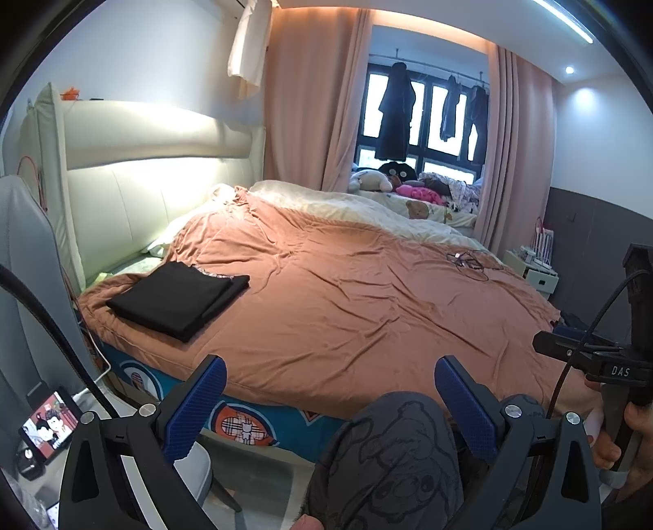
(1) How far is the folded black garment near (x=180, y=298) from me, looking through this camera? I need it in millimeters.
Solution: around 526 mm
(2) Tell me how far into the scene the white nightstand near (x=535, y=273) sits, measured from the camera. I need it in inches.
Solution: around 55.8 in
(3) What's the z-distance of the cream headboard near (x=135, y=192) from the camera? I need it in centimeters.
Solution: around 68.3 cm
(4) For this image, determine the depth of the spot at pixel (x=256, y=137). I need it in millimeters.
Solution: around 1621 mm
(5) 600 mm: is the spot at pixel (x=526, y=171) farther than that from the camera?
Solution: yes
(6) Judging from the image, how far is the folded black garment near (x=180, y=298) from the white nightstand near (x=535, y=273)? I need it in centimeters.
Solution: around 212.5 cm
